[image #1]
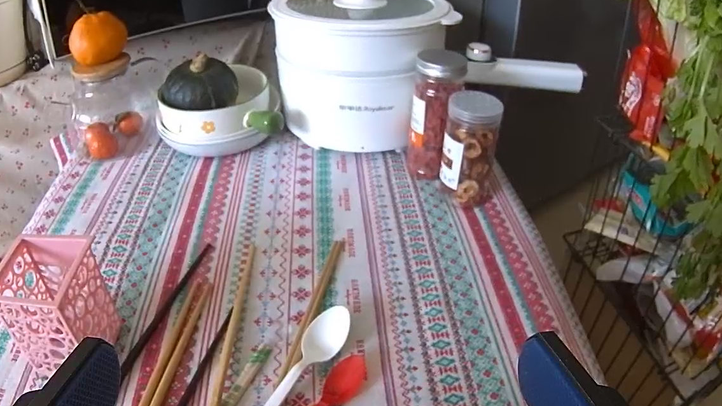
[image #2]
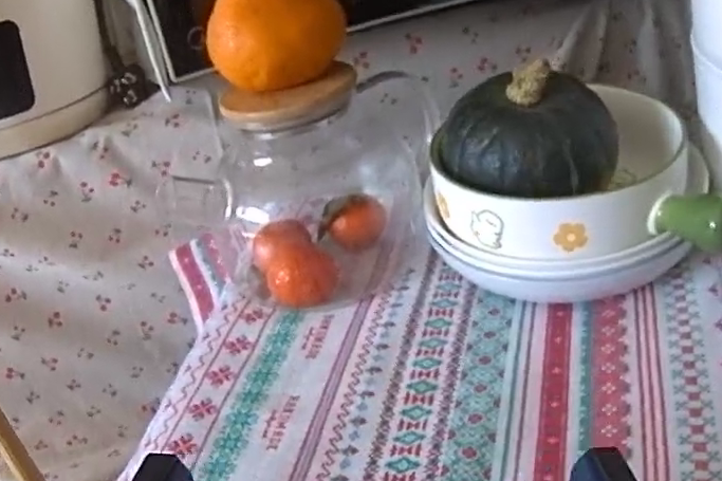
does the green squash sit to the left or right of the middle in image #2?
Right
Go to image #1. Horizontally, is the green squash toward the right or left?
Left
